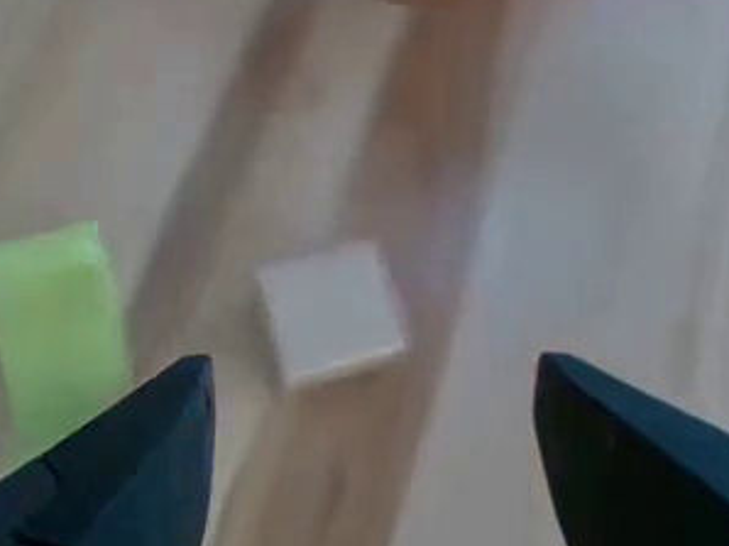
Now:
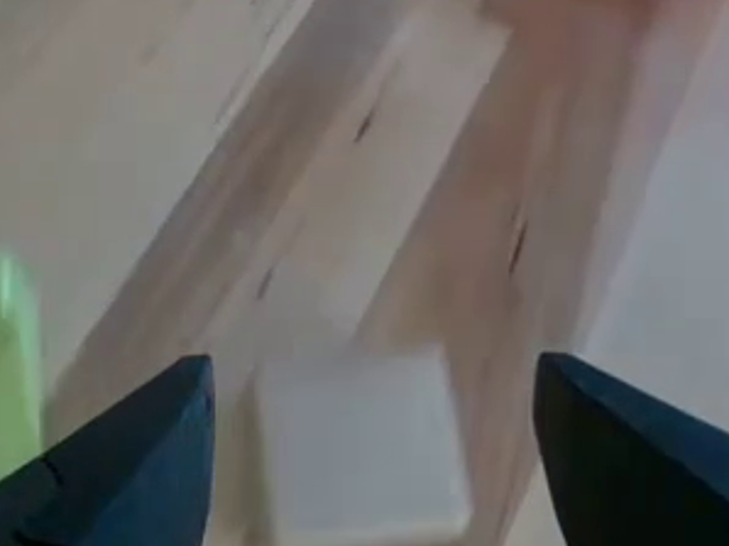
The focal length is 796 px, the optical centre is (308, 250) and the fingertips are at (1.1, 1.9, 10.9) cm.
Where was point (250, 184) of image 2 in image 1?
[231, 153]
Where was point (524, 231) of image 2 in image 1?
[433, 157]
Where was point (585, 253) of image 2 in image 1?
[477, 166]
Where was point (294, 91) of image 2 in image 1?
[252, 82]
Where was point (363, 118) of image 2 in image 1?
[303, 92]
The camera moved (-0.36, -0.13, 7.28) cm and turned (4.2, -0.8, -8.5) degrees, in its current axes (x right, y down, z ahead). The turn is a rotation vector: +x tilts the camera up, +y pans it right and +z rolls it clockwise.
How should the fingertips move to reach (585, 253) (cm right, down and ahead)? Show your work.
Same point in image 1: (477, 166)
Lens distortion: small
With the camera's turn undone = (477, 166) rotated by (-4.2, 0.8, 8.5) degrees = (494, 251)
Parallax in x = 494 - 585 = -91 px
Pixels from centre = 494 - 308 = 186 px
Depth = (focal length × move right - pixels from centre × move ahead) / parallax = (796 × (-0.36) - 186 × 7.28) / (-91) = (-286.56 - 1354.08) / (-91) = -1640.64 / (-91) = 18.0 cm
Right of the camera = (x - centre x) × depth / focal length = (585 - 308) × 18.0 / 796 = 6.3 cm
Down from the camera = (y - centre y) × depth / focal length = (253 - 250) × 18.0 / 796 = 0.1 cm
From the fingertips = (right, down, depth) - fingertips = (6.3, 0.1, 18.0) - (1.1, 1.9, 10.9) = (5.2, -1.8, 7.1) cm
If I closed now, would that point be between the fingertips? no
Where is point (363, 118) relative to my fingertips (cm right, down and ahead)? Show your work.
Same point in image 1: (303, 92)
Lens distortion: small
With the camera's turn undone = (303, 92) rotated by (-4.2, 0.8, 8.5) degrees = (333, 153)
Parallax in y = 153 - 118 = 35 px
Pixels from centre = 153 - 250 = -97 px
Depth = (focal length × move down - pixels from centre × move ahead) / parallax = (796 × (-0.13) - (-97) × 7.28) / 35 = (-103.48 - (-706.16)) / 35 = 602.68 / 35 = 17.2 cm
Right of the camera = (x - centre x) × depth / focal length = (363 - 308) × 17.2 / 796 = 1.2 cm
Down from the camera = (y - centre y) × depth / focal length = (118 - 250) × 17.2 / 796 = -2.9 cm
From the fingertips = (right, down, depth) - fingertips = (1.2, -2.9, 17.2) - (1.1, 1.9, 10.9) = (0.1, -4.8, 6.3) cm
If I closed now, would that point be between the fingertips? no
